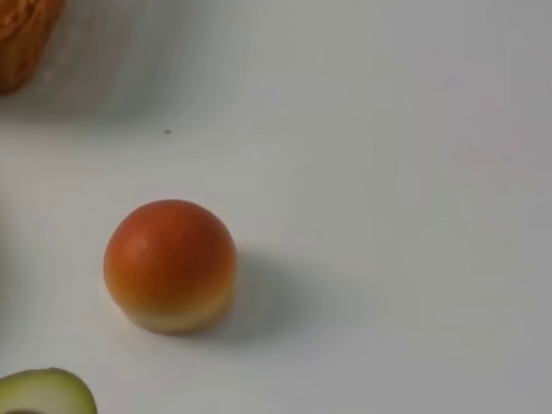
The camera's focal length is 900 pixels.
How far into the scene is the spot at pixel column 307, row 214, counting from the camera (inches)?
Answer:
19.6 inches
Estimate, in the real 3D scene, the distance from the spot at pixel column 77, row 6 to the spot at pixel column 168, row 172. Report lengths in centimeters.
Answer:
17.0 centimeters
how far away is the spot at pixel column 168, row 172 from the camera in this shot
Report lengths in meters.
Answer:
0.513 meters
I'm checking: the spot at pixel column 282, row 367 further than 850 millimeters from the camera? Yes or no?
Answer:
no
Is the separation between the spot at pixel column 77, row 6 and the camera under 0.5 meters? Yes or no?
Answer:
no
